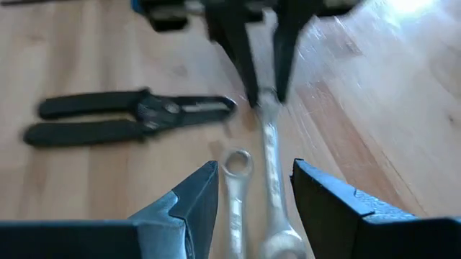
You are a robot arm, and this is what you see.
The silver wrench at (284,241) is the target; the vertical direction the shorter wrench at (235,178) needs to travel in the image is down.
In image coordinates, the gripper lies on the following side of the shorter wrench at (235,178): right.
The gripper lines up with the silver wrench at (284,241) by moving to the right.
